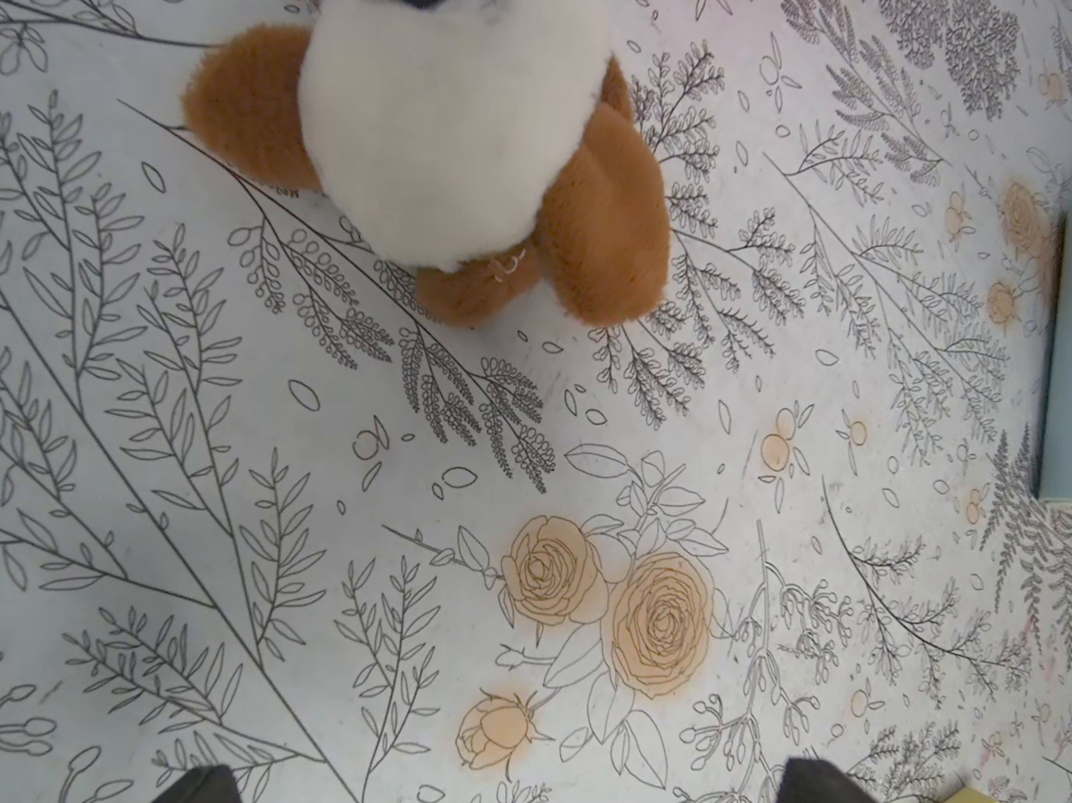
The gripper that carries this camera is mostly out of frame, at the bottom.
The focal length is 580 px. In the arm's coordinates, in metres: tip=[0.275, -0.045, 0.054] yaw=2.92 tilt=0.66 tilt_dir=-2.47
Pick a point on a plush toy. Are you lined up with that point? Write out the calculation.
Plush toy: at (446, 104)
Spot straight below the gripper: (415, 694)
Error right in the picture ≈ -0.006 m (measured in the arm's xy plane; from this camera angle, the point appears right of the landing spot)
Error up in the picture ≈ 0.108 m
Picture right, in the arm's axes = (cos(yaw), sin(yaw)) = (cos(2.92), sin(2.92)) = (-0.976, 0.220)
Picture up, in the arm's axes = (-sin(yaw), cos(yaw)) = (-0.220, -0.976)
Move = error right × picture right + error up × picture up = -0.006 × (-0.976, 0.220) + 0.108 × (-0.220, -0.976) = (-0.018, -0.107) m
Target = tip + move = (0.275, -0.045) + (-0.018, -0.107) = (0.257, -0.152) m
Length of the move = √((-0.018)² + (-0.107)²) = 0.109 m
Lined up (within 0.02 m)? 0.109 ≥ 0.02, so no
